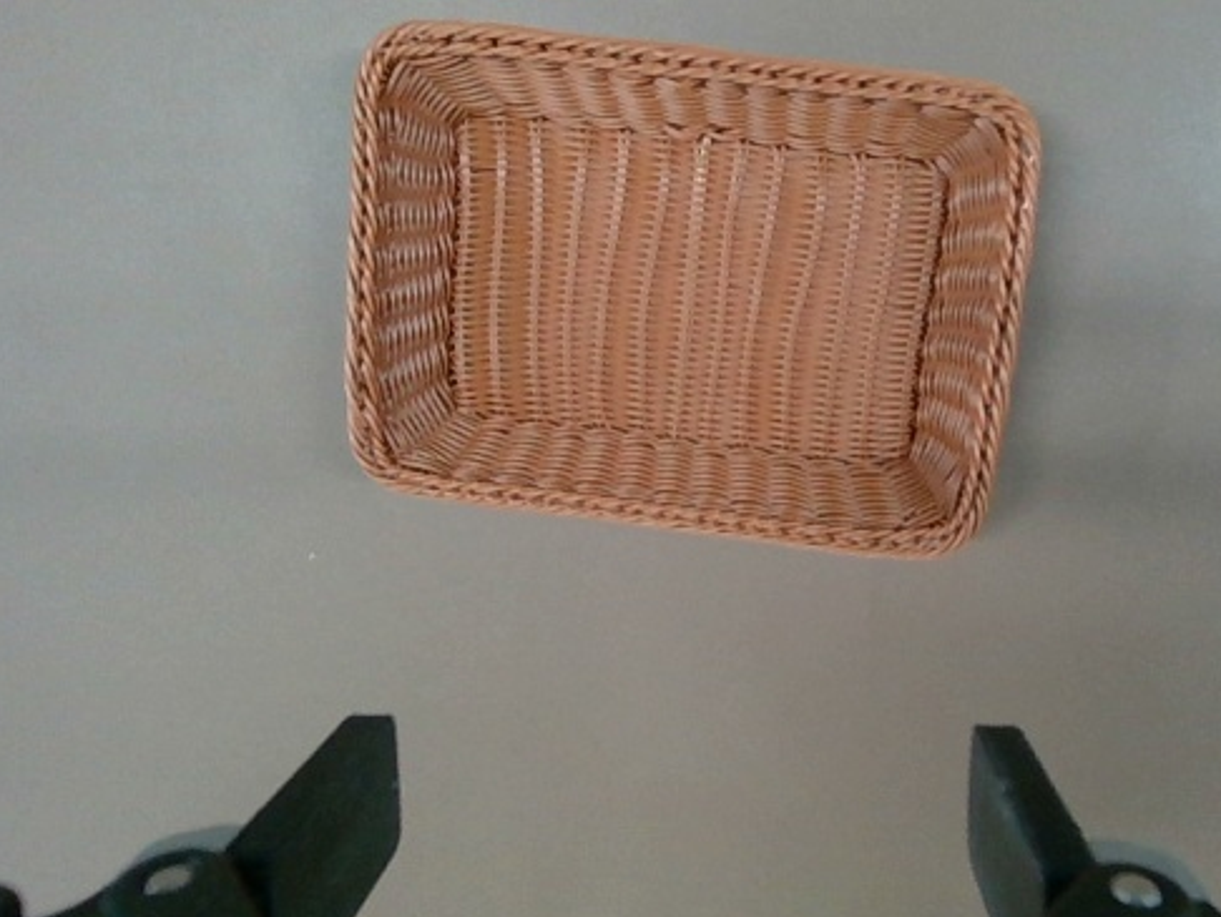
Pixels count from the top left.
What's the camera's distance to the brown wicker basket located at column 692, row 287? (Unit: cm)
approx. 55.6cm
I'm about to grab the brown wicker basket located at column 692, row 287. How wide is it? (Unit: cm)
approx. 24.4cm
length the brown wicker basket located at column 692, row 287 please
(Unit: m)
approx. 0.345m
